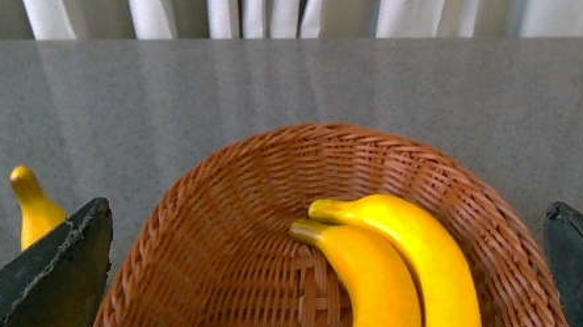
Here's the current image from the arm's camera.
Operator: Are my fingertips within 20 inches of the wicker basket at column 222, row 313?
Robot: yes
